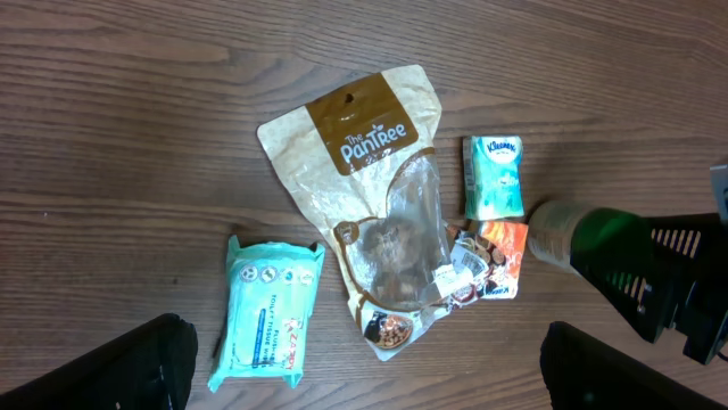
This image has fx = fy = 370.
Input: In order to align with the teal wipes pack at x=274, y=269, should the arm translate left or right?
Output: Left.
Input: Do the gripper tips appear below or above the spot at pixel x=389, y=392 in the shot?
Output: Above.
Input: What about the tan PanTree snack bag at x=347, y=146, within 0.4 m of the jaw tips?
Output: Yes.
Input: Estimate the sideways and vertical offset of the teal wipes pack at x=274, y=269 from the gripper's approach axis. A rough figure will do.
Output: Left by 7 cm and down by 10 cm.
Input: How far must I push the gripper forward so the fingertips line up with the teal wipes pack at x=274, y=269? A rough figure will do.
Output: 17 cm.
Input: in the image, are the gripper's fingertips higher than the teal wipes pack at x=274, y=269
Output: No.
